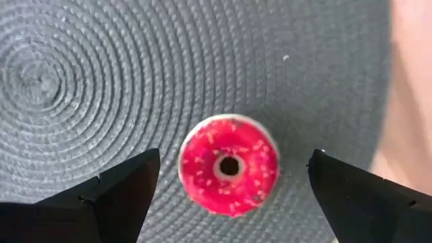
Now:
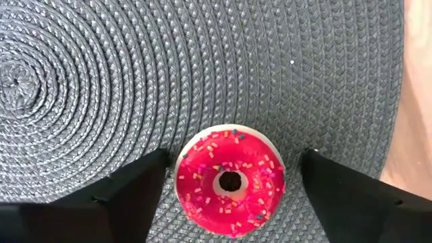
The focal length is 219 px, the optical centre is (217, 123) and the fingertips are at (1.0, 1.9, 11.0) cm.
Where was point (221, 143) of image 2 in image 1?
[219, 130]
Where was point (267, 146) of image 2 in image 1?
[263, 133]
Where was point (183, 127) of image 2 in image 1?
[186, 118]
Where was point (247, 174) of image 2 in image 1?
[244, 158]
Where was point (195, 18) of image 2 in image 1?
[196, 20]
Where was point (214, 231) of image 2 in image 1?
[214, 210]
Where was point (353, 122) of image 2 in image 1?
[345, 113]
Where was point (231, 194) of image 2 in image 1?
[231, 178]
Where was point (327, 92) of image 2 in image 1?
[319, 85]
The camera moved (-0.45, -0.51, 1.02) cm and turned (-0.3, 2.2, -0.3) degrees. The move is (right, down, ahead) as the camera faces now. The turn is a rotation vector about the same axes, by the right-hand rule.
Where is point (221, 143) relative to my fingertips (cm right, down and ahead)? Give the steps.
Same point in image 1: (219, 130)
Lens distortion: small
Without the rotation = (219, 130) rotated by (0.3, -2.2, 0.3) degrees = (211, 129)
Parallax in y = 129 - 143 = -14 px
Pixels from centre = 129 - 123 = 6 px
Depth = (focal length × move down - pixels from centre × move ahead) / parallax = (219 × (-0.51) - 6 × 1.02) / (-14) = (-111.69 - 6.12) / (-14) = -117.81 / (-14) = 8.4 cm
Right of the camera = (x - centre x) × depth / focal length = (221 - 217) × 8.4 / 219 = 0.2 cm
Down from the camera = (y - centre y) × depth / focal length = (143 - 123) × 8.4 / 219 = 0.8 cm
Offset = (right, down, depth) - fingertips = (0.2, 0.8, 8.4) - (1.0, 1.9, 11.0) = (-0.8, -1.1, -2.6) cm
Is that point where the fingertips would close? no
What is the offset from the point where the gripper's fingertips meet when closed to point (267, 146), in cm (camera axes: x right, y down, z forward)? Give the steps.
Same point in image 1: (263, 133)
Lens distortion: small
Without the rotation = (263, 133) rotated by (0.3, -2.2, 0.3) degrees = (254, 132)
Parallax in y = 132 - 146 = -14 px
Pixels from centre = 132 - 123 = 9 px
Depth = (focal length × move down - pixels from centre × move ahead) / parallax = (219 × (-0.51) - 9 × 1.02) / (-14) = (-111.69 - 9.18) / (-14) = -120.87 / (-14) = 8.6 cm
Right of the camera = (x - centre x) × depth / focal length = (267 - 217) × 8.6 / 219 = 2.0 cm
Down from the camera = (y - centre y) × depth / focal length = (146 - 123) × 8.6 / 219 = 0.9 cm
Offset = (right, down, depth) - fingertips = (2.0, 0.9, 8.6) - (1.0, 1.9, 11.0) = (1.0, -1.0, -2.4) cm
Is that point where the fingertips would close? maybe
